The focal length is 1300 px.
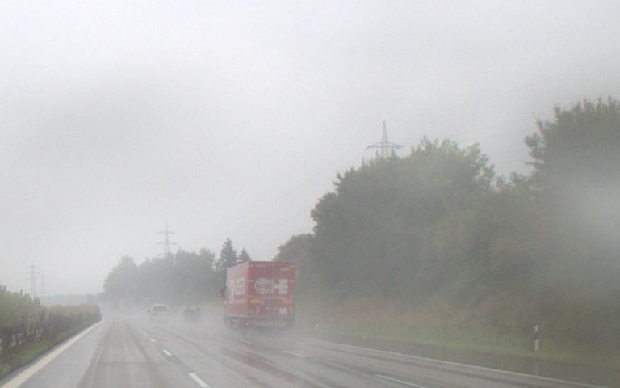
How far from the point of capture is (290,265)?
70580 millimetres

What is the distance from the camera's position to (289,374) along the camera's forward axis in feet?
230

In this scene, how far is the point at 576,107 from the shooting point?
61973mm

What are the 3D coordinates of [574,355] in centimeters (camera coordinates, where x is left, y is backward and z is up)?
(-809, -4117, -476)

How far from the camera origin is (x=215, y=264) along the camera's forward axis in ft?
230

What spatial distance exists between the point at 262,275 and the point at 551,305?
19.5m

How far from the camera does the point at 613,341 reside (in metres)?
46.0

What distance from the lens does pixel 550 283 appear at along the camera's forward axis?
58.3m

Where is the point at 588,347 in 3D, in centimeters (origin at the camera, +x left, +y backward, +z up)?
(-975, -4711, -516)

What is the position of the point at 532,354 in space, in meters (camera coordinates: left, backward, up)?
(-7.42, -44.85, -5.17)

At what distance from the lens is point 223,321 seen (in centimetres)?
7011

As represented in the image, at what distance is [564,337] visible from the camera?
163ft

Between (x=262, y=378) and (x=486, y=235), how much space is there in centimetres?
1474

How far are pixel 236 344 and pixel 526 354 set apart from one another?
27301 mm

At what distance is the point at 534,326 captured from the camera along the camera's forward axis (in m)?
46.0
